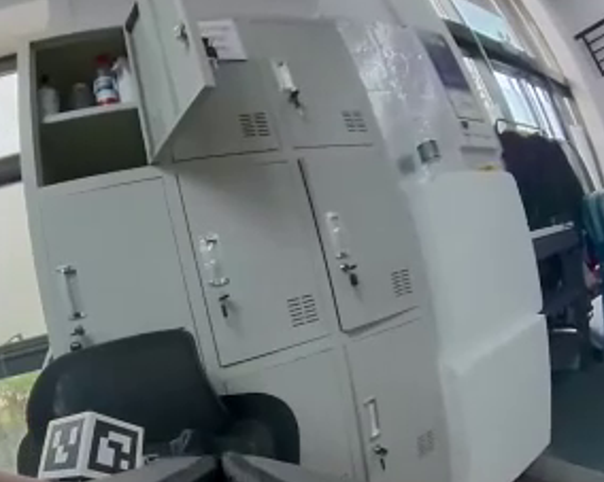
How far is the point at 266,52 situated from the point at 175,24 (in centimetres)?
37.0

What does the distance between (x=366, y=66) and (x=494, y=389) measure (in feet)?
3.623

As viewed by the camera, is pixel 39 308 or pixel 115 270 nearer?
pixel 115 270

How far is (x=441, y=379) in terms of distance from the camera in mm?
874

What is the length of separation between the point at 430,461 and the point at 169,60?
3.925ft

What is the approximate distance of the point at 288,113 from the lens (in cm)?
83.8

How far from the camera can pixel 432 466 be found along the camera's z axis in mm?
812

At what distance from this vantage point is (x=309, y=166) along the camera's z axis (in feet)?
2.697

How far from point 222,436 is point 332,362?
362mm

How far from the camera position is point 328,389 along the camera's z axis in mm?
709

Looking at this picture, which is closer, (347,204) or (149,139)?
(149,139)

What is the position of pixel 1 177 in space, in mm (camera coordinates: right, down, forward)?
(-1320, -358, 1070)

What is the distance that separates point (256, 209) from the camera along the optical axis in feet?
2.396

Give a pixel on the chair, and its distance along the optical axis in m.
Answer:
(152, 381), 0.422 m

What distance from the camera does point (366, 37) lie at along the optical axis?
1.182m

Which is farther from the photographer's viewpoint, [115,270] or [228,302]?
[228,302]

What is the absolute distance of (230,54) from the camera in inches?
32.07

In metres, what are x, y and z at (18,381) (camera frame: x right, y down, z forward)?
(-1.178, 0.566, 0.928)
